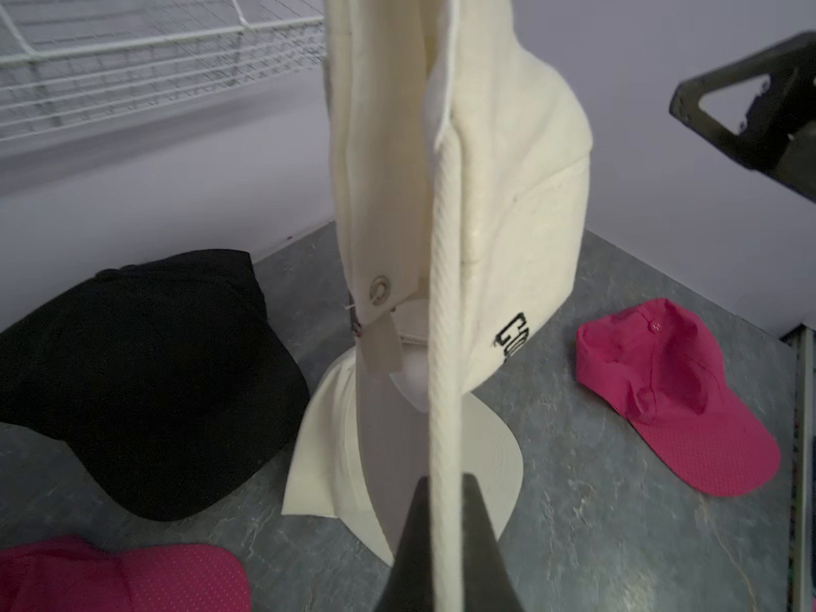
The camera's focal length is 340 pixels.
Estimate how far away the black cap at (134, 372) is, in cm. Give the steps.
True size ~ 20.8 cm
Opposite edges: (83, 281), (210, 505)
Apparent size = sqrt((210 - 83)**2 + (505 - 281)**2) = 257 px
Distance = focal length * true size / apparent size = 340 * 20.8 / 257 = 27.5 cm
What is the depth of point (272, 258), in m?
0.511
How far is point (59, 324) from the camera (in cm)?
26.6
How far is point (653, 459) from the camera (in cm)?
40.6
